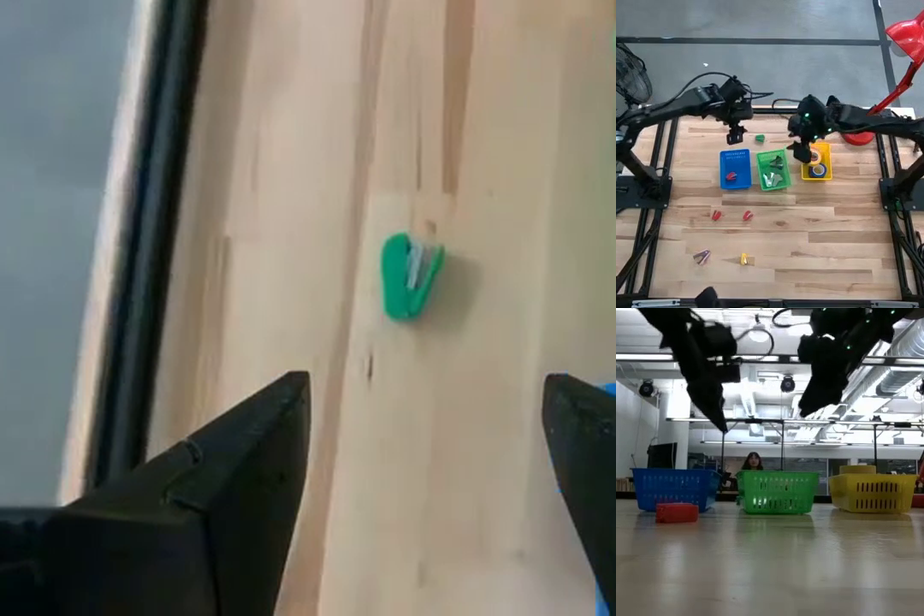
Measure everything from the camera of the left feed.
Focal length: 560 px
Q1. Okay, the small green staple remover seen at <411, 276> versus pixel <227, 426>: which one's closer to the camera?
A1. I'd say pixel <227, 426>.

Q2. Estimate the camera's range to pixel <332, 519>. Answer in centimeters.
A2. That's 25.7 cm.

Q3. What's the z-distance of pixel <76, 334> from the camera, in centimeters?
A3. The depth is 128.2 cm.

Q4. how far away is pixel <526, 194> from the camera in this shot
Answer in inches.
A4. 9.8 in.

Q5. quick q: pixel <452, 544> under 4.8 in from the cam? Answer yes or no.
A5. No

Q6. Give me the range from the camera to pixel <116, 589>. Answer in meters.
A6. 0.045 m from the camera.

